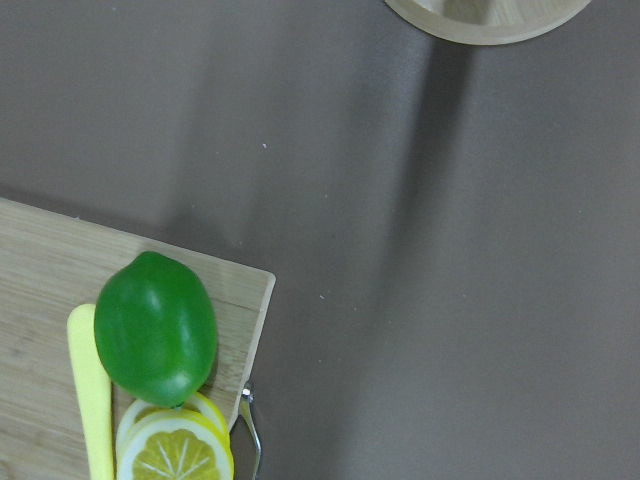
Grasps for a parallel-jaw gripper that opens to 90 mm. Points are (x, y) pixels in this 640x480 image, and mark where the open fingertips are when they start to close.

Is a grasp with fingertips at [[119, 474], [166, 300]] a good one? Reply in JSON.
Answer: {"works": false, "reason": "finger_hits_object"}

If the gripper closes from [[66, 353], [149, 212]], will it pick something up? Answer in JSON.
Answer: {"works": false, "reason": "slips"}

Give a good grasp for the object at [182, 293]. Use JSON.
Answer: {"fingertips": [[111, 264], [225, 395]]}

